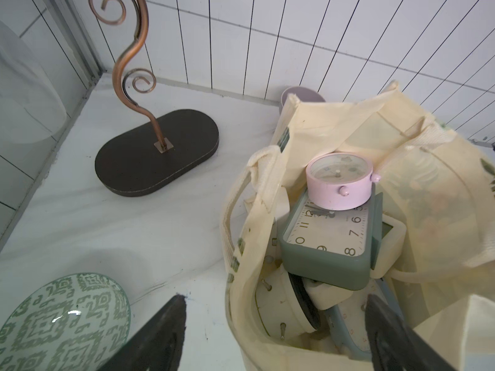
Work out how far the green clock at [329, 241] is from the camera's viewpoint. Answer in a sentence.
The camera is 8.7 inches from the green clock at [329, 241].
To grasp the pink clock at [339, 175], what opening width is needed? Tell me briefly.
Around 3.2 inches, I'd say.
Tell me how far it is between the pink clock at [339, 175] and the green clock at [329, 241]. Tell me briefly.
approx 3.0 inches
Can you tell how far the pink clock at [339, 175] is from the camera? Answer in a sentence.
I'd estimate 9.8 inches.
